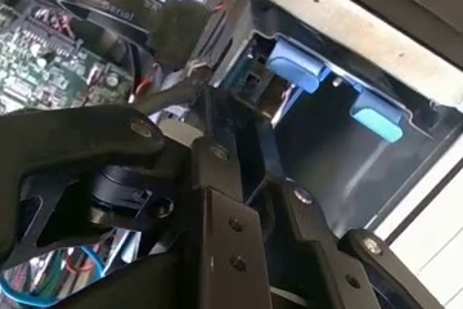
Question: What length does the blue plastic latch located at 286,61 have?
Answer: 16 millimeters.

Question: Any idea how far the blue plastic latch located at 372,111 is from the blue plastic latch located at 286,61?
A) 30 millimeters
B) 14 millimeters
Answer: A) 30 millimeters

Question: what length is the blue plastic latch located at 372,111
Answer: 16 millimeters.

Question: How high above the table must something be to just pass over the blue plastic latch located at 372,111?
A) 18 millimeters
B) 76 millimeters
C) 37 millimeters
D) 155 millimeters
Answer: D) 155 millimeters

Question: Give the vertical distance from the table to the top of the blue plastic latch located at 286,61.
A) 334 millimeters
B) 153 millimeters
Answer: B) 153 millimeters

